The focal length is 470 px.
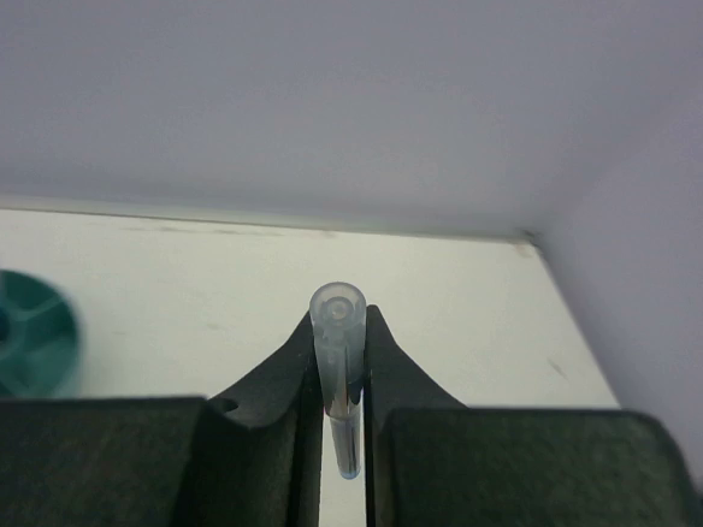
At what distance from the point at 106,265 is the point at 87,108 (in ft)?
0.580

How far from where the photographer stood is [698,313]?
0.727 meters

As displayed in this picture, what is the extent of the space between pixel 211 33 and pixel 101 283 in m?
0.304

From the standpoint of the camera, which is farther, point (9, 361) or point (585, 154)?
point (585, 154)

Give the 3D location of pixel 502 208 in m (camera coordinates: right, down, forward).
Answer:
(0.245, -0.089, 0.752)

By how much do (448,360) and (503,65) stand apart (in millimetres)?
396

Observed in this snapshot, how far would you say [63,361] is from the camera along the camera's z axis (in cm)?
41.3

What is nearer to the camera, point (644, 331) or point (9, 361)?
point (9, 361)

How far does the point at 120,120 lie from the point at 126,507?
57.8 cm

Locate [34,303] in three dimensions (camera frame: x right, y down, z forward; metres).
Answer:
(-0.276, 0.035, 0.415)

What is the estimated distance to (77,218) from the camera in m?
0.587

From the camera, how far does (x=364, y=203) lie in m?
0.697

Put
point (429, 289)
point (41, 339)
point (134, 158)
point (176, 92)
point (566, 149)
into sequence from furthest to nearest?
1. point (429, 289)
2. point (566, 149)
3. point (134, 158)
4. point (176, 92)
5. point (41, 339)

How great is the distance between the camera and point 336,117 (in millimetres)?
563

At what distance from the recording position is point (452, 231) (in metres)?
0.783

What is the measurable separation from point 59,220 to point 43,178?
0.185 ft

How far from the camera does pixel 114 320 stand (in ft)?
1.736

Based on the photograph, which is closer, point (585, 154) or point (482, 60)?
point (482, 60)

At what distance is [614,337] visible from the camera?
855 mm

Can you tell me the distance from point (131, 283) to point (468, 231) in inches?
20.38

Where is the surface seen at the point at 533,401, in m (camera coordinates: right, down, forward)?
(0.272, 0.205, 0.687)

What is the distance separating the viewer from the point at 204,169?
23.68 inches

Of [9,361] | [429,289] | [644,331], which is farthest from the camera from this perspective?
[644,331]
